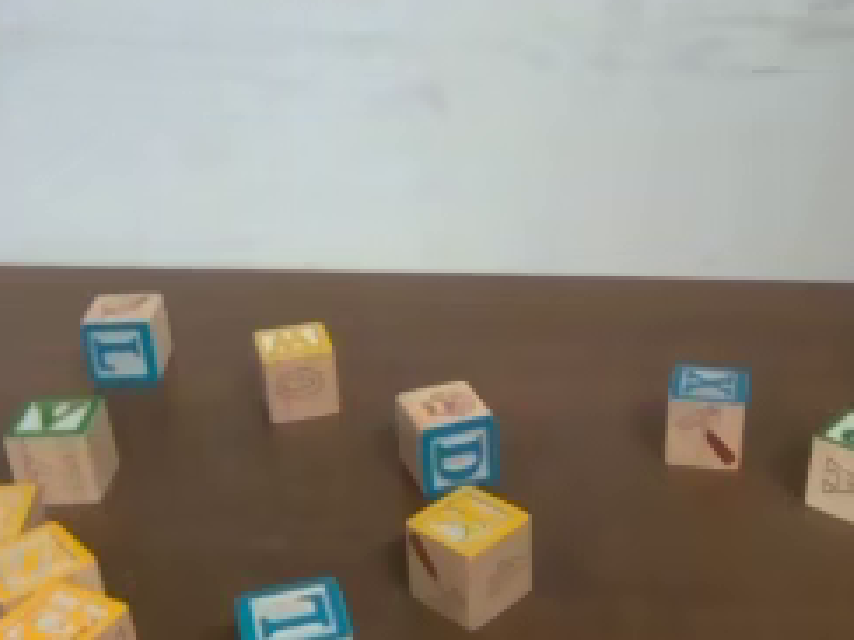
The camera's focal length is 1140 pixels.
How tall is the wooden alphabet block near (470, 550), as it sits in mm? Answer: 32 mm.
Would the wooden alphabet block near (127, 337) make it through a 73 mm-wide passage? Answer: Yes.
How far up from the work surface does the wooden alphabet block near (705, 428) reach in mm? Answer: 34 mm.
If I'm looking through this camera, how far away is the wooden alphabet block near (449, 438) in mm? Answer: 428 mm.
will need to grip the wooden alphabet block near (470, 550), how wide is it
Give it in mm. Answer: 41 mm.
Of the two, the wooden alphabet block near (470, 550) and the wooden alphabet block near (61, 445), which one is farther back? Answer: The wooden alphabet block near (61, 445).
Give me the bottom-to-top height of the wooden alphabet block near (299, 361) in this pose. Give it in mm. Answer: 32 mm.
